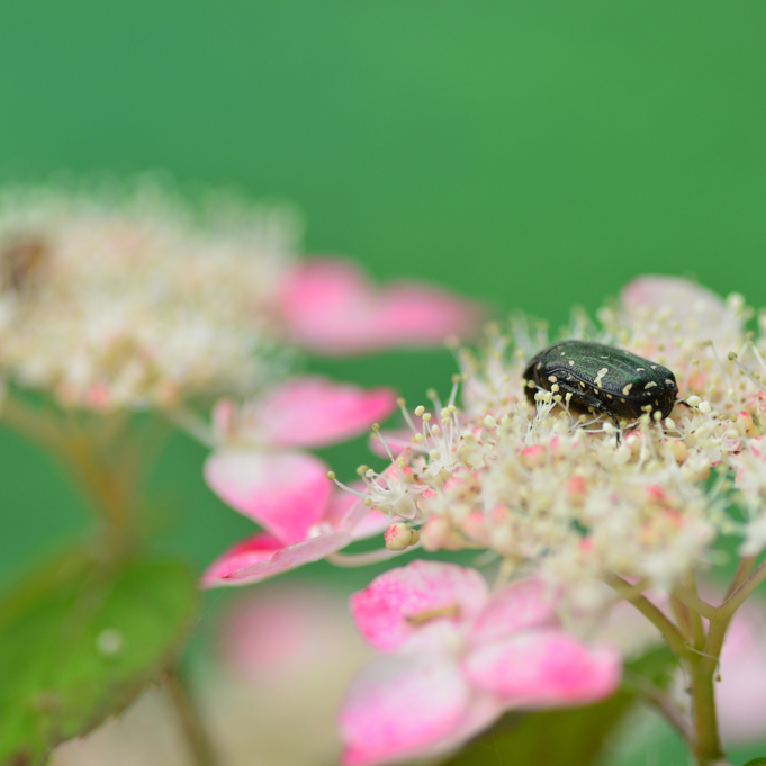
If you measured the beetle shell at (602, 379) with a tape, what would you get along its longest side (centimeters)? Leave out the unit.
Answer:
1.1
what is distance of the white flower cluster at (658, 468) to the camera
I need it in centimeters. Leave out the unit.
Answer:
8.9
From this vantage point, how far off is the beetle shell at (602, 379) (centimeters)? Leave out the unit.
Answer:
9.6
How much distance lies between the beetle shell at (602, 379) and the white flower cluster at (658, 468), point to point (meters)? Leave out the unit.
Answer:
0.010
